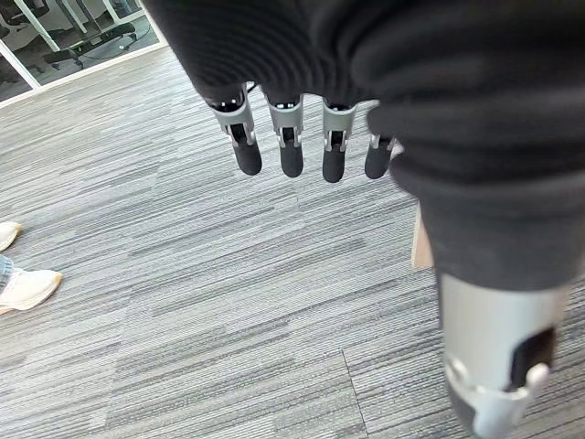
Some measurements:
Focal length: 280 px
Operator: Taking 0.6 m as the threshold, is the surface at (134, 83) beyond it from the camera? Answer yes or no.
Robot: Yes.
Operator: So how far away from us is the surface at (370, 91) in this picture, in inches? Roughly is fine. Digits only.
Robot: 3
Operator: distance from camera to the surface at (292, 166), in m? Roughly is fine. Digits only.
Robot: 0.18
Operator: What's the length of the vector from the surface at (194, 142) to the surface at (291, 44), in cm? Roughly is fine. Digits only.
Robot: 99
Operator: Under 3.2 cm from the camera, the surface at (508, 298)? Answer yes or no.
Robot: No.
